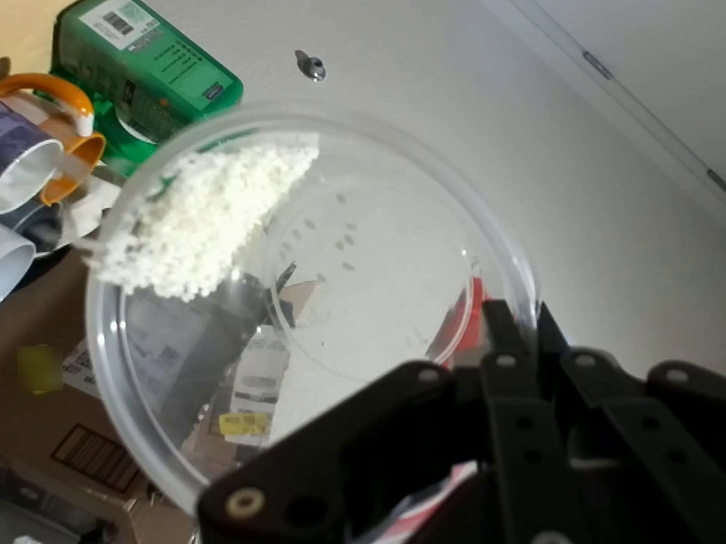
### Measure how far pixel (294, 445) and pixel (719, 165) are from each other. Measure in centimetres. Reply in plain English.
The actual distance between pixel (294, 445) and pixel (719, 165) is close to 258.6 cm.

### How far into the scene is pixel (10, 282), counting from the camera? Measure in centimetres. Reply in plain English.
The z-distance from the camera to pixel (10, 282) is 53.0 cm.

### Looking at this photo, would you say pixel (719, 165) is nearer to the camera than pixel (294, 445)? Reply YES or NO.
NO.

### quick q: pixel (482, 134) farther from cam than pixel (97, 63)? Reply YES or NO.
YES.

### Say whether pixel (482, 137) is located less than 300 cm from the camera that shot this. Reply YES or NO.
YES.

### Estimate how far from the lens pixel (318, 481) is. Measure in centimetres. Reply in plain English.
The distance between the lens and pixel (318, 481) is 9.0 cm.

